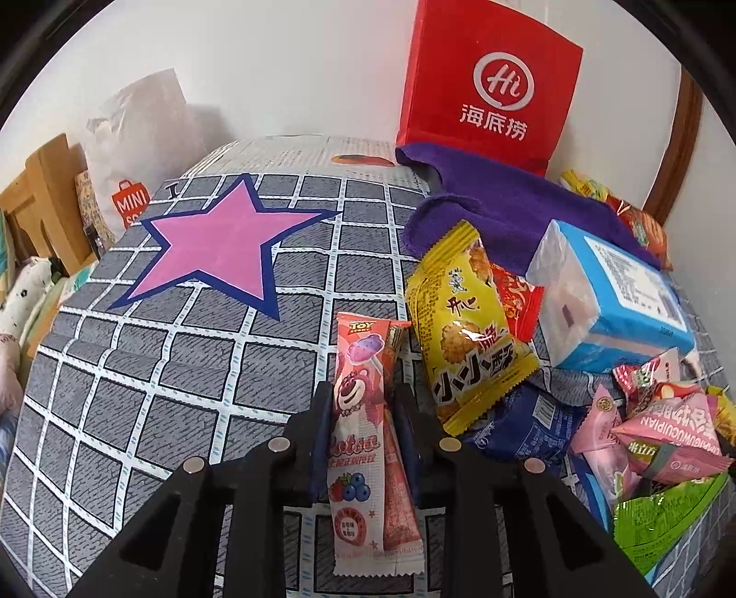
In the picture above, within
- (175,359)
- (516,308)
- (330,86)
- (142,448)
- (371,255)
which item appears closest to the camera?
(142,448)

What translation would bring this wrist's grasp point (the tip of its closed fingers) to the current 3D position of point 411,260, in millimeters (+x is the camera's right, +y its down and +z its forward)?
(34, -76, 62)

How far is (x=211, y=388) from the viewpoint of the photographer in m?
0.117

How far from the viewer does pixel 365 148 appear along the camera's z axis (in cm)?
36.9

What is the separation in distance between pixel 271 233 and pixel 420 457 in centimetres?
18.7

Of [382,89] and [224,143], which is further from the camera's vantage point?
[224,143]

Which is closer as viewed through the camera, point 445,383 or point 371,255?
point 445,383

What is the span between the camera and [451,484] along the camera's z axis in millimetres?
62

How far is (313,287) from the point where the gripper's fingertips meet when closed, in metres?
0.071

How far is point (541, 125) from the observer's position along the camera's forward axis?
0.260 m

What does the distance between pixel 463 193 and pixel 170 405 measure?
1.055ft

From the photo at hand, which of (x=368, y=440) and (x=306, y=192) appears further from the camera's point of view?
(x=306, y=192)

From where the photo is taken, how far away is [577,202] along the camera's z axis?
305 millimetres

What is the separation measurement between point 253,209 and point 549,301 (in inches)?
9.61

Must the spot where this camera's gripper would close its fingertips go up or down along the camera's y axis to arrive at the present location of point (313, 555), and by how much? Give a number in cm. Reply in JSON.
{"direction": "down", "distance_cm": 5.3}

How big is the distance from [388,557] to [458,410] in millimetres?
67

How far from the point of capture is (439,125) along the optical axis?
293 mm

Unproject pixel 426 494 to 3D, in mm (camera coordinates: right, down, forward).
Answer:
(17, 45, 62)

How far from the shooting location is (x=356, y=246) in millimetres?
195

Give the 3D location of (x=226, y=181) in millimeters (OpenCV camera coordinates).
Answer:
(-141, -142, 242)

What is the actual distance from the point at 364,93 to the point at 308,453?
1.583 feet

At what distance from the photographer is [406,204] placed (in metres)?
0.247

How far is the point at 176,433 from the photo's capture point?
3.90 inches

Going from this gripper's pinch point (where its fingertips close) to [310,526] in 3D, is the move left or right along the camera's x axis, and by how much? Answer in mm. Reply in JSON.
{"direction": "left", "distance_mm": 20}

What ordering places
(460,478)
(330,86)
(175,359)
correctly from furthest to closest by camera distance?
(330,86) > (175,359) > (460,478)

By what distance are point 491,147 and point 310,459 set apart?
1.331 feet

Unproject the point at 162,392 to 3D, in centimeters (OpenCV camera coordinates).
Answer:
(-9.8, 3.5, 10.9)
